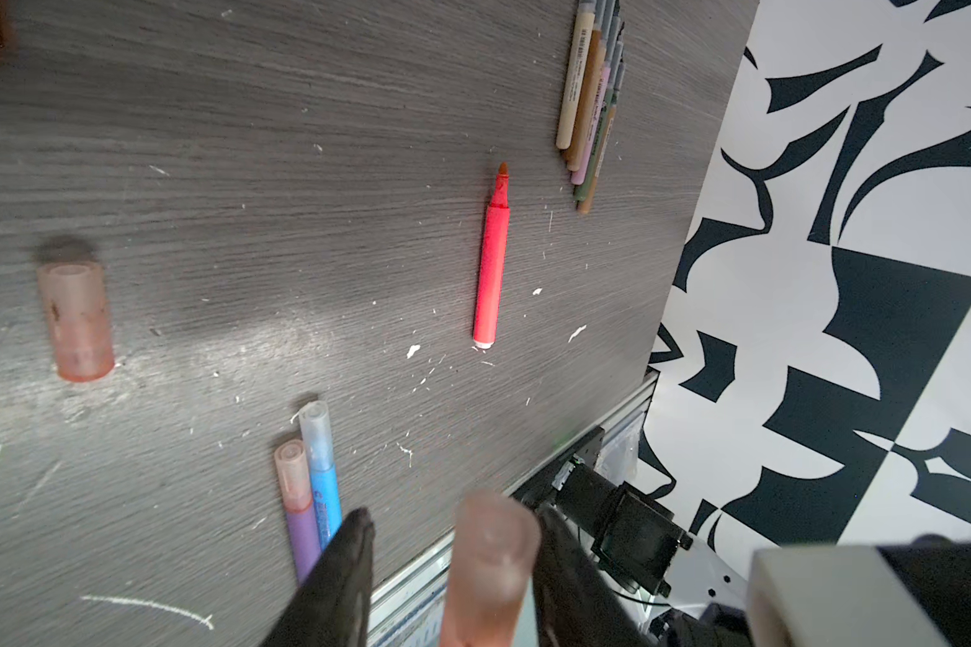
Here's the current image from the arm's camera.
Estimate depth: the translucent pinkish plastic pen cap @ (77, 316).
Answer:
0.132 m
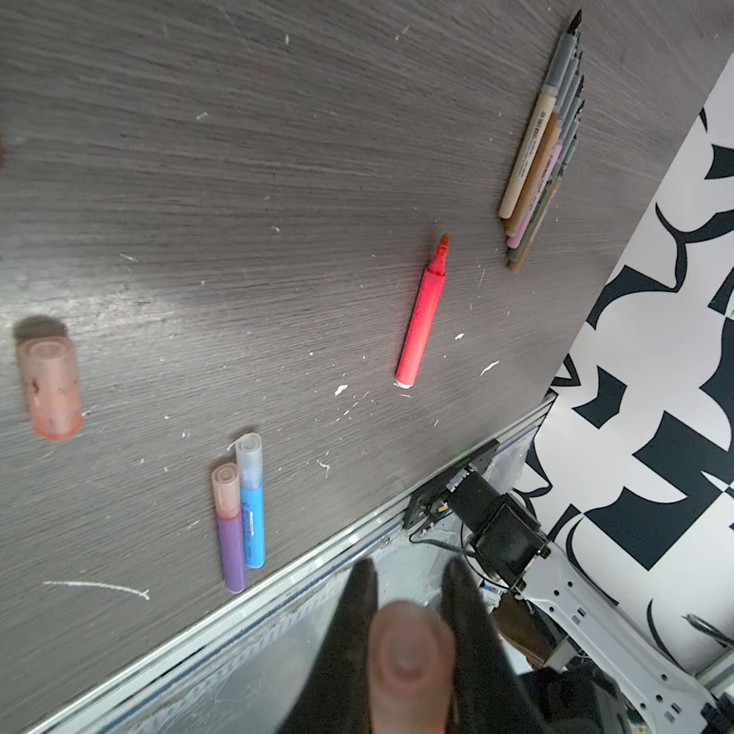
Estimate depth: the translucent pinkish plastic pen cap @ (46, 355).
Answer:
0.148 m
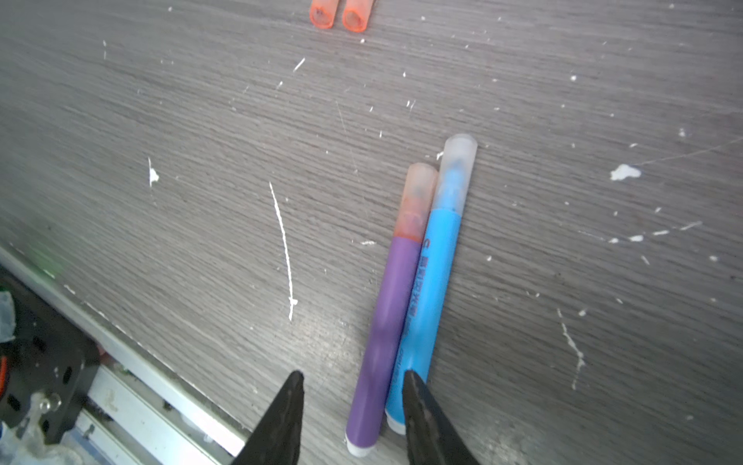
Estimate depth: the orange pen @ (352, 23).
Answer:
0.156 m
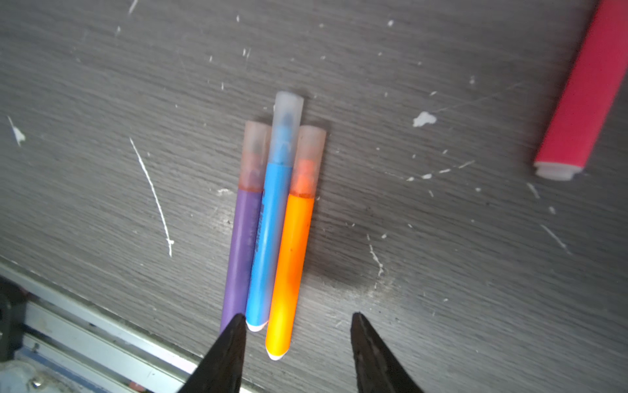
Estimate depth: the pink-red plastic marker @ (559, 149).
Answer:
0.098 m
